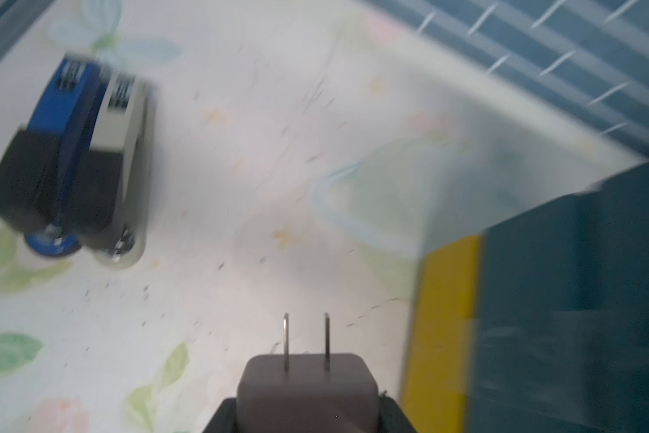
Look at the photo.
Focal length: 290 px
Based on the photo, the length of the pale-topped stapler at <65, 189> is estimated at 5.8 in.
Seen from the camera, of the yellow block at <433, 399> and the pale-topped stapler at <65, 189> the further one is the yellow block.
